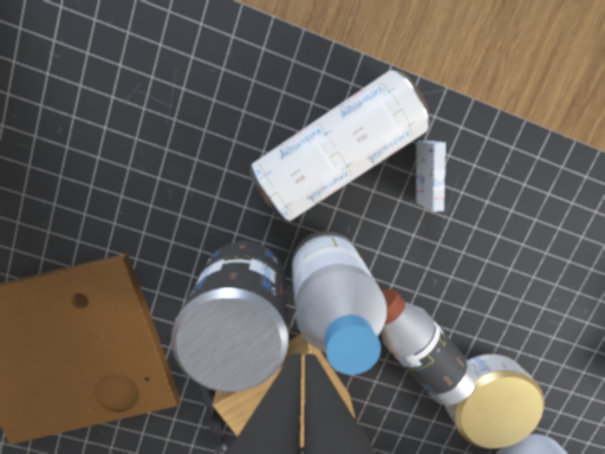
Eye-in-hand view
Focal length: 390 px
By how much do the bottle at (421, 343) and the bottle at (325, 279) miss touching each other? 2 centimetres
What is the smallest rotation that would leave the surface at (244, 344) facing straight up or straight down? 0°
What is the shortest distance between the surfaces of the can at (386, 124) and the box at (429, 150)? 1 centimetre
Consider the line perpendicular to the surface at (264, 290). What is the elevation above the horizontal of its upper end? 0°
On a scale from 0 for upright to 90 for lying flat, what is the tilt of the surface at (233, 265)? 0°
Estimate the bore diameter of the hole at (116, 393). 4 centimetres
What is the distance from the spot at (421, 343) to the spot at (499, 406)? 11 centimetres
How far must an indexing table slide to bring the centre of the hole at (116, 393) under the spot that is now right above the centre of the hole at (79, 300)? 10 centimetres
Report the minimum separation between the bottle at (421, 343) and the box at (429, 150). 8 centimetres
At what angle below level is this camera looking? 75°
